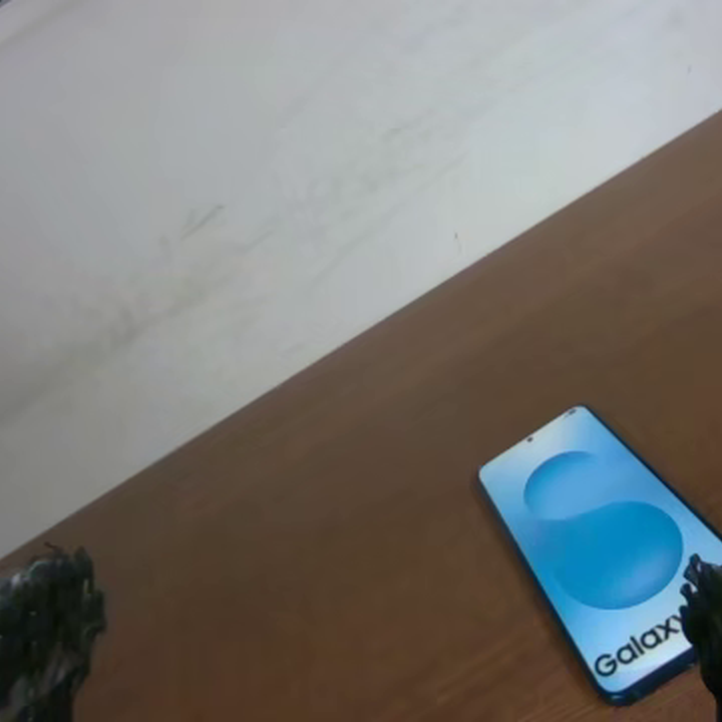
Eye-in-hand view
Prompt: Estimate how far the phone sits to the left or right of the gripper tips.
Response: 3.6in to the right

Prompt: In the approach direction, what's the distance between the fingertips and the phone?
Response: around 6.3in

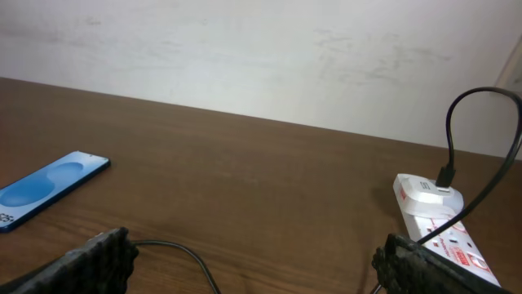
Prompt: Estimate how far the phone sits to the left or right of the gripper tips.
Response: 11.6in to the left

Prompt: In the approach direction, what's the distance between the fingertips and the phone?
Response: around 8.1in

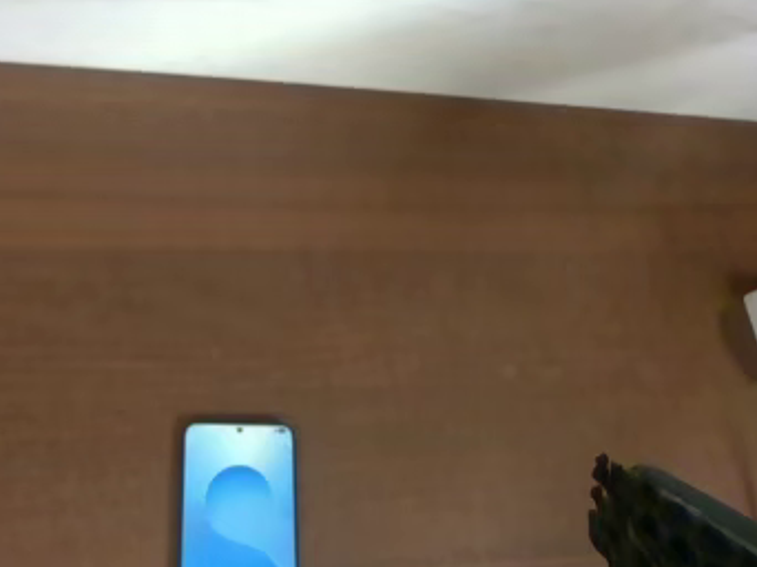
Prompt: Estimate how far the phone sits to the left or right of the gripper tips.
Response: 1.2in to the left

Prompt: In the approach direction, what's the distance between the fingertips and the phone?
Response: around 10.8in

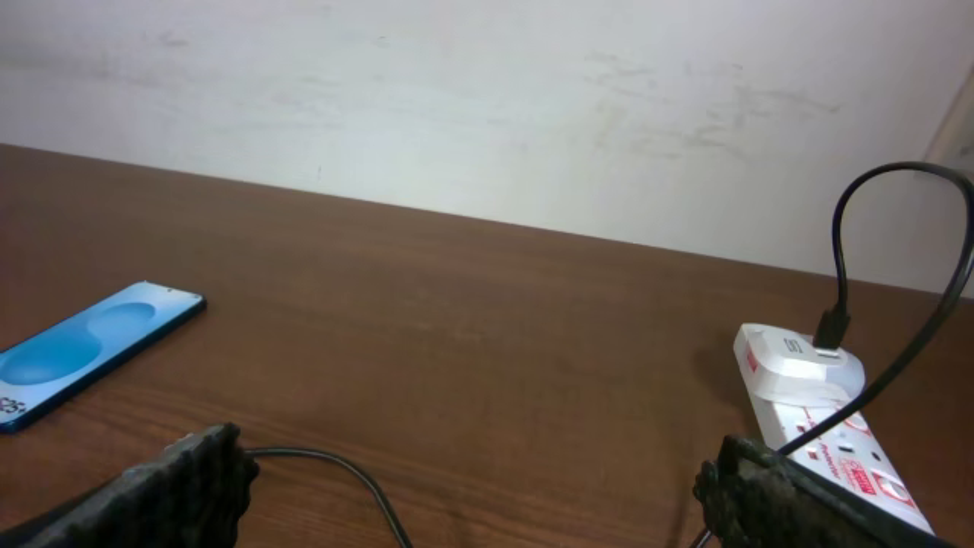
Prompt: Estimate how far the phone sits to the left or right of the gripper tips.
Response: 11.6in to the left

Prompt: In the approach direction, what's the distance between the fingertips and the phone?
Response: around 8.6in

